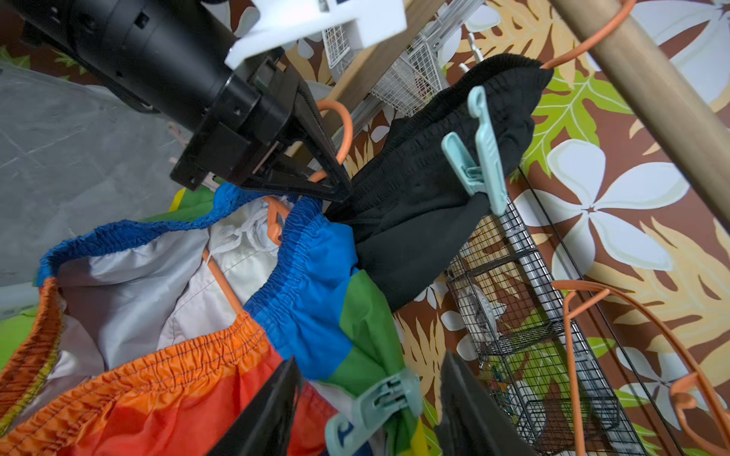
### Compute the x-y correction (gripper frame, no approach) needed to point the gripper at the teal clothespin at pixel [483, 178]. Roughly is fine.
right: 0.07 metres / up: 0.04 metres

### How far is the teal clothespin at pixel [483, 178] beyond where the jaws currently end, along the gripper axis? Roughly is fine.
0.09 metres

